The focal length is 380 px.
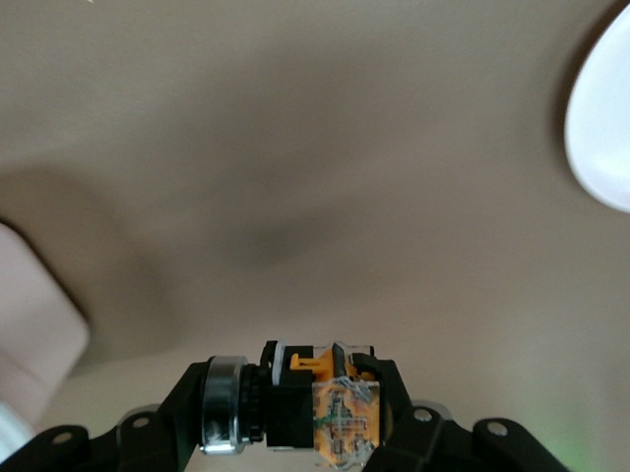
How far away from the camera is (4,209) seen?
15.08 inches

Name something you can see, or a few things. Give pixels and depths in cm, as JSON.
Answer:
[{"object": "switch", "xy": [321, 392], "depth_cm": 13.0}]

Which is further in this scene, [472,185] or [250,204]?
[250,204]

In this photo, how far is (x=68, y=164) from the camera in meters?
0.35

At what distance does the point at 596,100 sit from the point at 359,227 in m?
0.20

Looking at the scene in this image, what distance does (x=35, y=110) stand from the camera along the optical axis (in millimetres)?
326

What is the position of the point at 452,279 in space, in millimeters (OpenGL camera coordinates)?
(134, -42, -378)

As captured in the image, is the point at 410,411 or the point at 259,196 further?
the point at 259,196

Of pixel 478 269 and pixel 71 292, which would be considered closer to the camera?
pixel 478 269

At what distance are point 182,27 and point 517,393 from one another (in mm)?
517

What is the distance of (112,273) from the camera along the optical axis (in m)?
0.41

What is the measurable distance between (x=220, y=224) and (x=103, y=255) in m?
0.14

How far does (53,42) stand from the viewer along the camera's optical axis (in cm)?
29.6

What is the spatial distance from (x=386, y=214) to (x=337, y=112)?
4.01 inches

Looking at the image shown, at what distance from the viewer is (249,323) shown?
0.43 meters

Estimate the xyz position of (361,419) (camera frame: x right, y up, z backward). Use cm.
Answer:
(1.5, -6.3, -13.1)

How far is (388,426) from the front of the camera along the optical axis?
0.415 ft

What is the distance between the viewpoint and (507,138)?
0.30 metres
